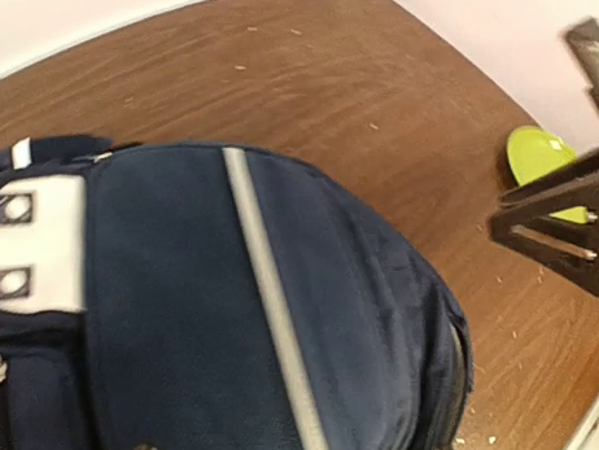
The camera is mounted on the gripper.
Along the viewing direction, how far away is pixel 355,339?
9.5 in or so.
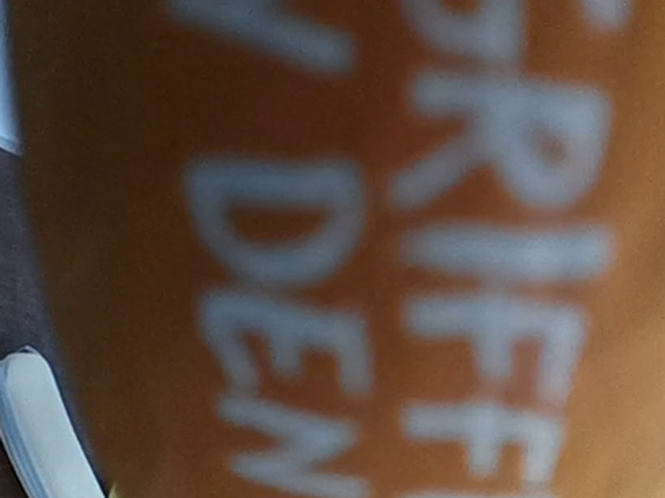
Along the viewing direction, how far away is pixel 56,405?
18.1 in or so.
